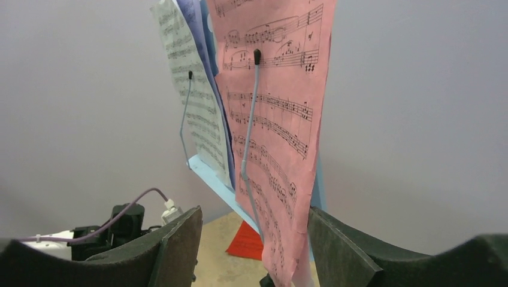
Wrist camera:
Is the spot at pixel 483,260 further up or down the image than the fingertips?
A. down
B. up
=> A
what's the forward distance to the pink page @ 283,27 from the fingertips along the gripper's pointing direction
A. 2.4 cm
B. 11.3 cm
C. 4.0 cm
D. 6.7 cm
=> B
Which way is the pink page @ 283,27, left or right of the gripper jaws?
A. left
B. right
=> B
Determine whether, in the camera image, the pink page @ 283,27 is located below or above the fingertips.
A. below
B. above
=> B
